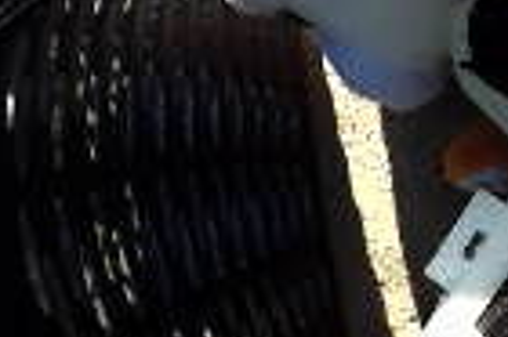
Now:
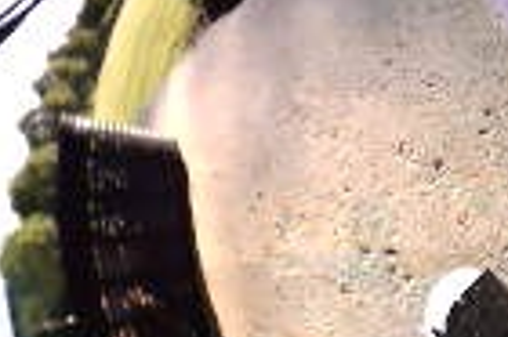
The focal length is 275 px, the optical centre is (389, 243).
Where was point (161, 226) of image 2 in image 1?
[262, 119]
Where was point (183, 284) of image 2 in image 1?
[317, 276]
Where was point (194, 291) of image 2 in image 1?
[336, 287]
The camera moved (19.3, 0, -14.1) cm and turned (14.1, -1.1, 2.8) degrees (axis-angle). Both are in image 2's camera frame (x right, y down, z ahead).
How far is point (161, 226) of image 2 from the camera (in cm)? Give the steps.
Match in image 1: (262, 119)
Lens distortion: too large to triangulate
Depth by eye ≈ 23.2 cm
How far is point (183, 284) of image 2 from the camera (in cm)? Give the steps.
Match in image 1: (317, 276)
Lens distortion: too large to triangulate
Depth by eye ≈ 24.9 cm
